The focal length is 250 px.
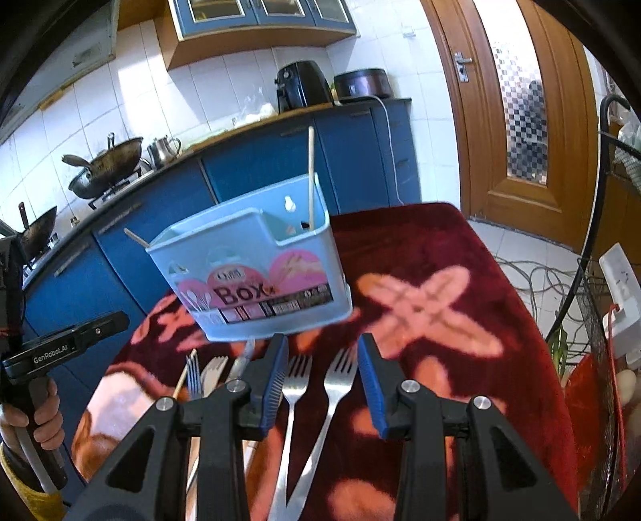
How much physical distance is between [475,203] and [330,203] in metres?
0.947

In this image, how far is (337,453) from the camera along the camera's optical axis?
5.54 inches

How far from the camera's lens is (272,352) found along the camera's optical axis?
101 millimetres

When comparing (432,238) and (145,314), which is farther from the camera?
(145,314)

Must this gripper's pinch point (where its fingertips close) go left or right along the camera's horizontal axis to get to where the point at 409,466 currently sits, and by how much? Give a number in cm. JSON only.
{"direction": "right", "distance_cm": 2.1}

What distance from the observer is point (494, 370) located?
14.9 cm

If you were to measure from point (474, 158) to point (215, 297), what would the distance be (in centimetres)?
146.1

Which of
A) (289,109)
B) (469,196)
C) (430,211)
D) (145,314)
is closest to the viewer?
(430,211)

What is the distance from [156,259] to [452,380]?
297 mm

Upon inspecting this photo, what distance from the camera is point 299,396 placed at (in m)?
0.182

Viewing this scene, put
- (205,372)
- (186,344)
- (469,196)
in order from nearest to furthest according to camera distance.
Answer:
(205,372), (186,344), (469,196)

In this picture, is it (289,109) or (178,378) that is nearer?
(178,378)

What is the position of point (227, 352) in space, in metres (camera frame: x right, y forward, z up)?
(-0.106, 0.254, -0.083)

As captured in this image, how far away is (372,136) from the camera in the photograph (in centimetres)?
103.0

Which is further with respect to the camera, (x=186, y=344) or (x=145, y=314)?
(x=145, y=314)

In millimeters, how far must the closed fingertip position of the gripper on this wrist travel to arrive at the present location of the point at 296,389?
82

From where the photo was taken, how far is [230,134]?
602 millimetres

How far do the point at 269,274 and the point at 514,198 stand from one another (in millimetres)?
1449

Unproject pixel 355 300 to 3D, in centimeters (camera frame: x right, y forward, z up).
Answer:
(3.8, 27.1, -2.5)

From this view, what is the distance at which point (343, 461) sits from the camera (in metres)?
0.134

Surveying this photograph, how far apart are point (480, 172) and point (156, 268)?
5.206ft

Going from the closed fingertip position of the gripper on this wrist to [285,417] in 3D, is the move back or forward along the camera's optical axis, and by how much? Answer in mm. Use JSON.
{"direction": "forward", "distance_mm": 45}

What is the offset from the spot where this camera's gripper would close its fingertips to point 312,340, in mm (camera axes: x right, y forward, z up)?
(-10, 109, -25)

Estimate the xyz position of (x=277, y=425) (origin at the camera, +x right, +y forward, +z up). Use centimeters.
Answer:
(-3.5, 16.9, -11.8)

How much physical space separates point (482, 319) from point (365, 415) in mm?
141

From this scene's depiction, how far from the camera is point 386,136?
3.595 feet

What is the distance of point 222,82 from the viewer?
0.892m
